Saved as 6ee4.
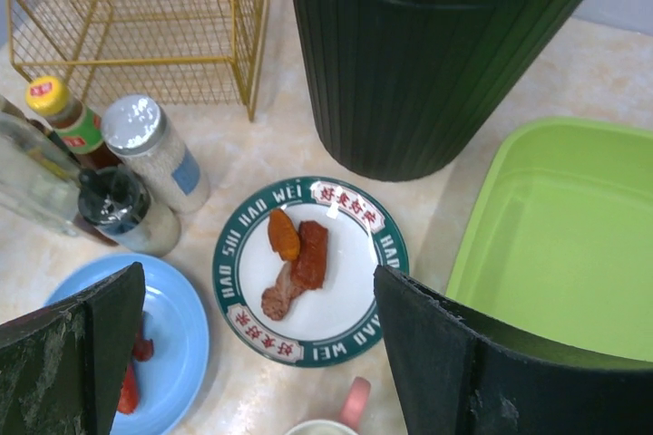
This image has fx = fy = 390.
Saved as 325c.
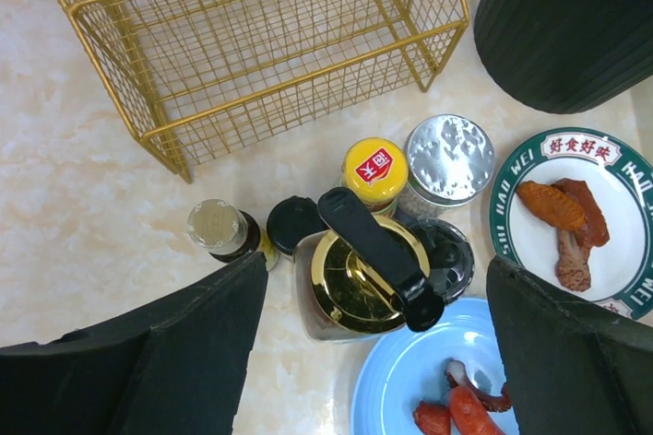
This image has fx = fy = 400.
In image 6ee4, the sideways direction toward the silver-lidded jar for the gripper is left.
